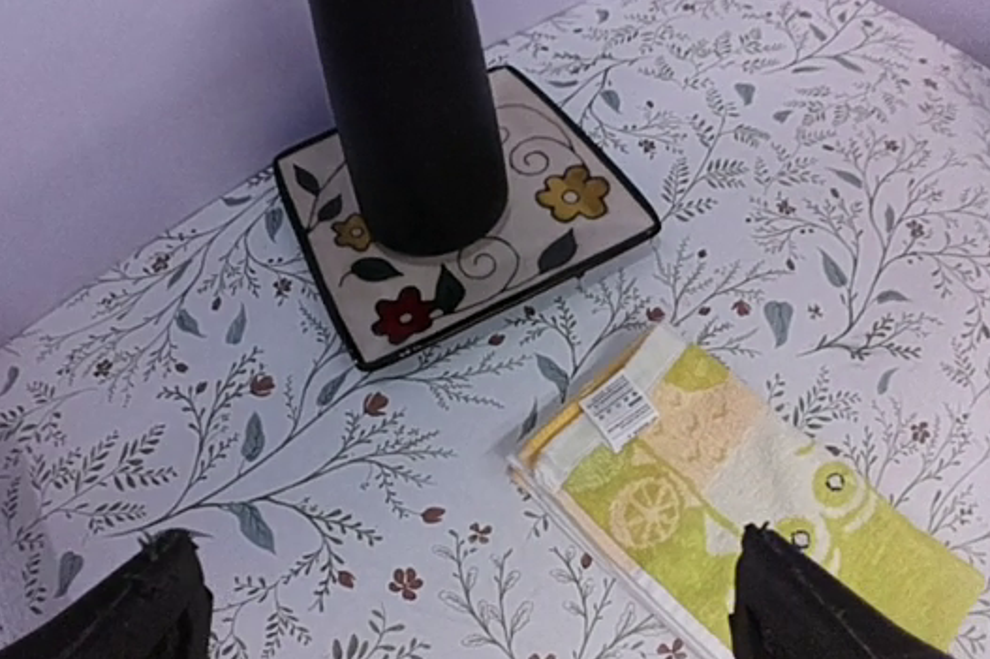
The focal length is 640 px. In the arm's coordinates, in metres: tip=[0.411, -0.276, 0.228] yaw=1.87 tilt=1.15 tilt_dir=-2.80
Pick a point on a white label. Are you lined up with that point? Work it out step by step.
White label: at (617, 408)
Where the gripper would land if it went straight down: (521, 657)
Error right in the picture ≈ 0.054 m
Error up in the picture ≈ 0.121 m
Picture right, in the arm's axes = (cos(yaw), sin(yaw)) = (cos(1.87), sin(1.87)) = (-0.295, 0.956)
Picture up, in the arm's axes = (-sin(yaw), cos(yaw)) = (-0.956, -0.295)
Move = error right × picture right + error up × picture up = 0.054 × (-0.295, 0.956) + 0.121 × (-0.956, -0.295) = (-0.132, 0.016) m
Goal = tip + move = (0.411, -0.276) + (-0.132, 0.016) = (0.279, -0.260) m
Distance to move = √((-0.132)² + 0.016²) = 0.133 m
Lined up (within 0.02 m)? 0.133 ≥ 0.02, so no
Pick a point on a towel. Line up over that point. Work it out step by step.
Towel: at (664, 507)
Where the gripper would land if it went straight down: (521, 657)
Error right in the picture ≈ 0.073 m
Error up in the picture ≈ 0.068 m
Picture right, in the arm's axes = (cos(yaw), sin(yaw)) = (cos(1.87), sin(1.87)) = (-0.295, 0.956)
Picture up, in the arm's axes = (-sin(yaw), cos(yaw)) = (-0.956, -0.295)
Move = error right × picture right + error up × picture up = 0.073 × (-0.295, 0.956) + 0.068 × (-0.956, -0.295) = (-0.087, 0.050) m
Goal = tip + move = (0.411, -0.276) + (-0.087, 0.050) = (0.324, -0.226) m
Distance to move = √((-0.087)² + 0.050²) = 0.100 m
Lined up to begin with (within 0.02 m)? 0.100 ≥ 0.02, so no
